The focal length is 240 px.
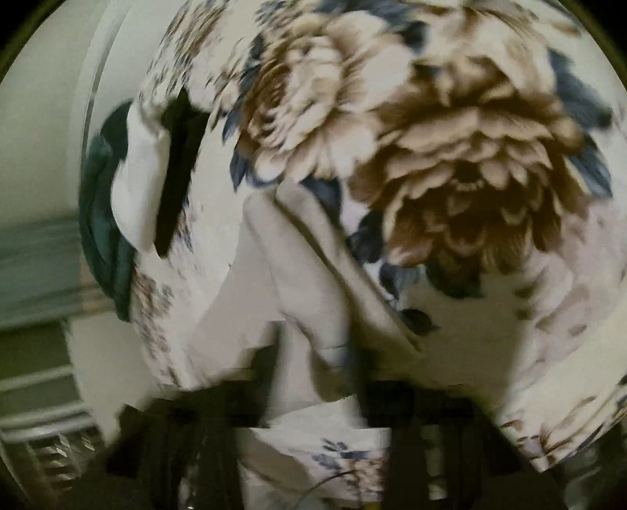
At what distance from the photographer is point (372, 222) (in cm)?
14.9

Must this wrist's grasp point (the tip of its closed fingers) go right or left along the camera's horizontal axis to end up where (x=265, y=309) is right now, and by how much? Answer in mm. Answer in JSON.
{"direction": "left", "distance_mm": 47}

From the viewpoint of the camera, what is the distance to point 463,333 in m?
0.119

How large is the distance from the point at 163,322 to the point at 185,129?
0.517 metres

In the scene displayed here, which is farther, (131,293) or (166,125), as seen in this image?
(131,293)

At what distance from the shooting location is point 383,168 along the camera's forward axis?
0.137 meters

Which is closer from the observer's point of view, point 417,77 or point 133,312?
point 417,77

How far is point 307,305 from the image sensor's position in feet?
0.558

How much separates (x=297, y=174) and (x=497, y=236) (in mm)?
149

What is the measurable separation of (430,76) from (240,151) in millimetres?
197

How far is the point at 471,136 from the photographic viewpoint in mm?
96

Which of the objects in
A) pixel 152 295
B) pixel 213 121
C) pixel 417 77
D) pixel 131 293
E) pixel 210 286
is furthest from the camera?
pixel 131 293

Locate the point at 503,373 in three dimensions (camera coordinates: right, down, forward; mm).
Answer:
(117, 65, 101)

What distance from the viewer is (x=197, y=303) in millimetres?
364

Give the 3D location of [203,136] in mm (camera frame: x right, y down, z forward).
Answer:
(-155, -184, 282)

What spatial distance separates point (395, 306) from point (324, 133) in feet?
0.428

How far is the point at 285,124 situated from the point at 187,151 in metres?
0.198

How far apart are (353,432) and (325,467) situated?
0.118 m

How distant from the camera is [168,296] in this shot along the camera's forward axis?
482mm

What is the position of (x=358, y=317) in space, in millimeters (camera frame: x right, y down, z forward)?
(31, 35, 159)

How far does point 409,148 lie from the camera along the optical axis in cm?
12.2

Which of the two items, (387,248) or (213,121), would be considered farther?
(213,121)

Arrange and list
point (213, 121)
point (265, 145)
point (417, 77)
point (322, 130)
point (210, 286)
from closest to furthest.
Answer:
1. point (417, 77)
2. point (322, 130)
3. point (265, 145)
4. point (213, 121)
5. point (210, 286)

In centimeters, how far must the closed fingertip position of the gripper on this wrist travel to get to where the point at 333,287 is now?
4.3

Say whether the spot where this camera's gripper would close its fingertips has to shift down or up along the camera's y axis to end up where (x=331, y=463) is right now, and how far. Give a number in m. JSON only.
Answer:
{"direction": "down", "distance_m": 0.202}

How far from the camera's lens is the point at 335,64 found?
0.137 metres

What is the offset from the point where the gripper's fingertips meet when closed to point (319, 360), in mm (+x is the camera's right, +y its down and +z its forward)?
(5, 34, 41)
